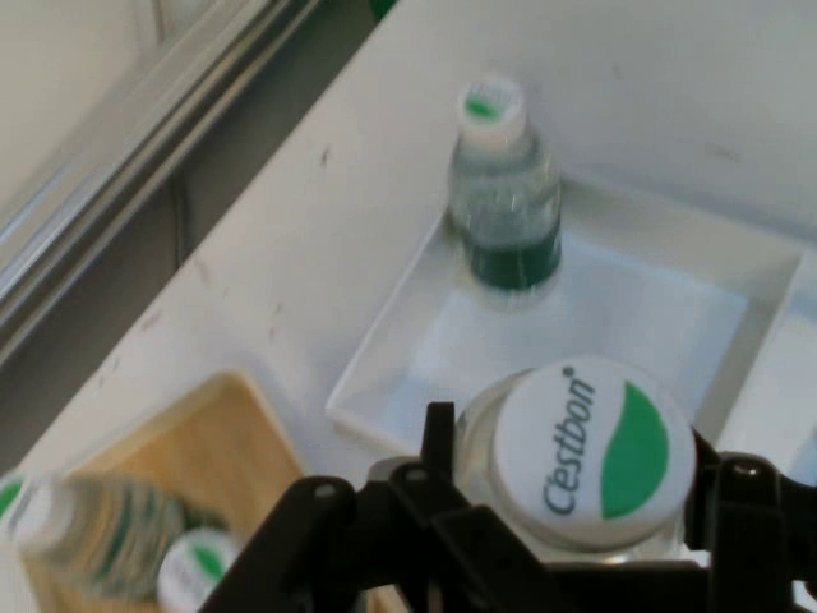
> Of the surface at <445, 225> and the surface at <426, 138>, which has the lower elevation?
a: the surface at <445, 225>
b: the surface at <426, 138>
b
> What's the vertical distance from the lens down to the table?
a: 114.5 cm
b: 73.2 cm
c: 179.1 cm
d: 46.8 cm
d
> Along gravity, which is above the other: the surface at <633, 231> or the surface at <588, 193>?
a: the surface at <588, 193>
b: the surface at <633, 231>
a
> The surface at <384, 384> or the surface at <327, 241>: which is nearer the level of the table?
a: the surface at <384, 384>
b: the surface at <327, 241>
b
